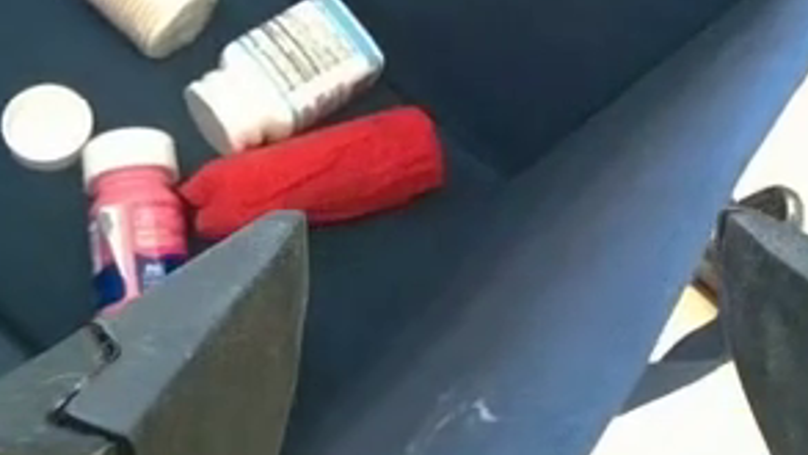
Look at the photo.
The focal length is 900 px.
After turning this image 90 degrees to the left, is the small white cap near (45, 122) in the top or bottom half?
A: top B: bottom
B: bottom
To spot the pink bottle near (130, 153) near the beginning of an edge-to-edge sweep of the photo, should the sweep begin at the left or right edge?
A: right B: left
B: left
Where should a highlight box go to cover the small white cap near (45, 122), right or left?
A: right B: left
B: left
